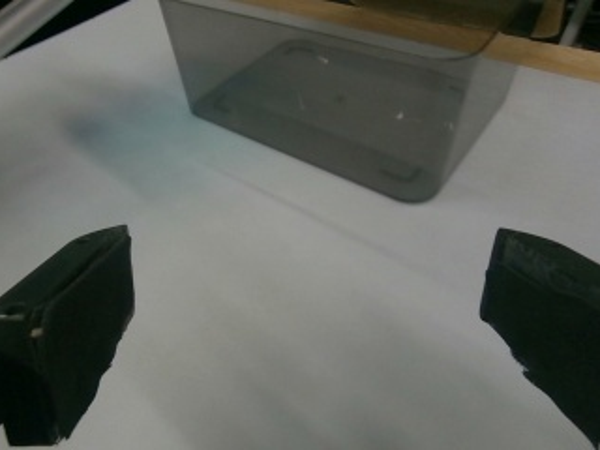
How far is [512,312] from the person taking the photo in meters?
0.085

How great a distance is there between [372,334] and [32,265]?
0.215 meters

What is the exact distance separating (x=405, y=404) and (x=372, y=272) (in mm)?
72

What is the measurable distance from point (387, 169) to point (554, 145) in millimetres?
134

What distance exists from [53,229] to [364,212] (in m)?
0.213

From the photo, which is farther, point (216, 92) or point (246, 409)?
point (216, 92)

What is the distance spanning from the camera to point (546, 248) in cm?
8.2

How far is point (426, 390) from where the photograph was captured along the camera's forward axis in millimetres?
193

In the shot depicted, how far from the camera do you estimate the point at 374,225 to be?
0.259 m

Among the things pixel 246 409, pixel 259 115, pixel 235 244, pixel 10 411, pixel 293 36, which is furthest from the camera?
pixel 259 115

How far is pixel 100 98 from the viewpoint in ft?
1.248

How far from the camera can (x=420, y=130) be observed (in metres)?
0.227

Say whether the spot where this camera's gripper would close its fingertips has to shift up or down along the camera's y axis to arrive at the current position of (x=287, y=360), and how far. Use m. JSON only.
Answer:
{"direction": "down", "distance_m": 0.062}

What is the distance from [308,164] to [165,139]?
123 millimetres

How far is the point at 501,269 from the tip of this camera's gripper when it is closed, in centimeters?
4.9

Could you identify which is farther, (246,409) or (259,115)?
(259,115)

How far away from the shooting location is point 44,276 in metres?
0.066

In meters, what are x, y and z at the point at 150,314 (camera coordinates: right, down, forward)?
(-0.084, 0.050, 0.224)

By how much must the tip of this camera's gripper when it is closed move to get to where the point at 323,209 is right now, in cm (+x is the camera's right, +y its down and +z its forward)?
(1.6, -1.7, 15.8)

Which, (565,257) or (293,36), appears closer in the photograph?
(565,257)

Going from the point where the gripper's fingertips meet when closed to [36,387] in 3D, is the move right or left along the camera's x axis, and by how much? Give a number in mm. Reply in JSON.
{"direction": "left", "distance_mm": 40}

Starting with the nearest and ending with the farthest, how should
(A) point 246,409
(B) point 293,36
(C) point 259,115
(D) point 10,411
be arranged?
(D) point 10,411
(A) point 246,409
(B) point 293,36
(C) point 259,115

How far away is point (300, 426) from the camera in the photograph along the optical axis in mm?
184

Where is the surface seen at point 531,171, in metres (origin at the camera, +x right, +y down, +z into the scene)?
(0.154, -0.036, 0.286)

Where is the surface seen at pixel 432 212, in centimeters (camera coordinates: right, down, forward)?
(8.3, -0.8, 26.5)

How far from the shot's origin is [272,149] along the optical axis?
0.313 metres

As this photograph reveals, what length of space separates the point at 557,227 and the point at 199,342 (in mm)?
217
